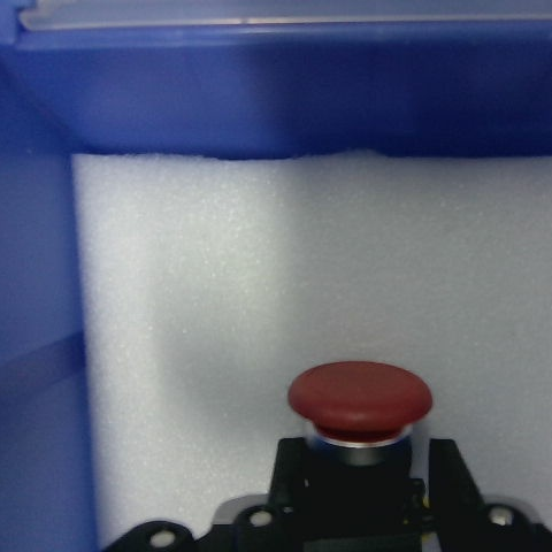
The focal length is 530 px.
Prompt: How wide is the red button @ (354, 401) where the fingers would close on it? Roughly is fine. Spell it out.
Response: forty millimetres

